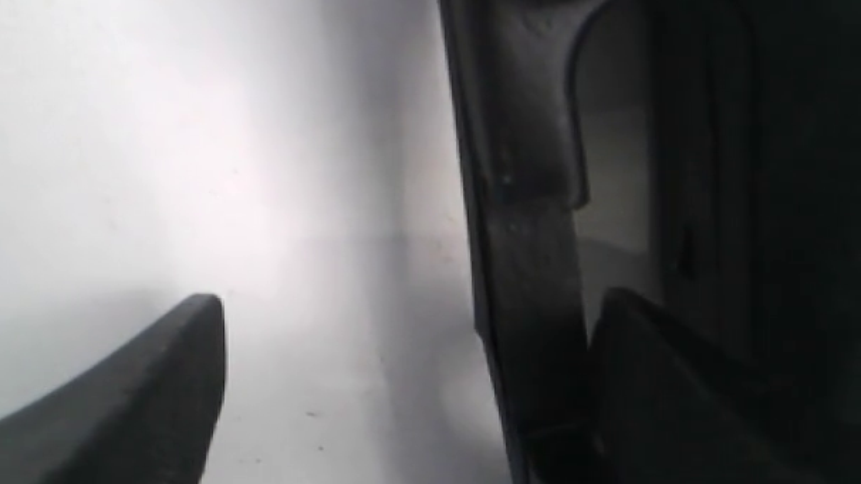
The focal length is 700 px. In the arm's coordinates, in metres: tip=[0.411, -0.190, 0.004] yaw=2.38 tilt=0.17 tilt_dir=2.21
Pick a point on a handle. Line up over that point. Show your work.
Handle: pixel (527, 288)
Going straight down, the gripper lands at: (392, 294)
Error right in the picture ≈ 0.016 m
Error up in the picture ≈ 0.019 m
Picture right, in the arm's axes = (cos(yaw), sin(yaw)) = (cos(2.38), sin(2.38)) = (-0.724, 0.690)
Picture up, in the arm's axes = (-sin(yaw), cos(yaw)) = (-0.690, -0.724)
Move = error right × picture right + error up × picture up = 0.016 × (-0.724, 0.690) + 0.019 × (-0.690, -0.724) = (-0.025, -0.003) m
New position = tip + move = (0.411, -0.190) + (-0.025, -0.003) = (0.386, -0.193) m
Length of the move = √((-0.025)² + (-0.003)²) = 0.025 m
Lined up before the move (within 0.02 m)? 0.025 ≥ 0.02, so no
